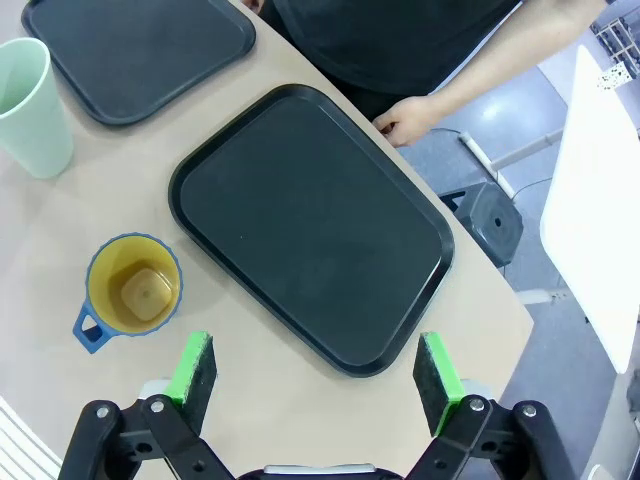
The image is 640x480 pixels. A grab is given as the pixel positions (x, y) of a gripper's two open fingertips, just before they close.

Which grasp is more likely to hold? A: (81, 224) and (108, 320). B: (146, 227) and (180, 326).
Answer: B

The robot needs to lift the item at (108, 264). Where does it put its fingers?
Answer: [[103, 240], [128, 344]]

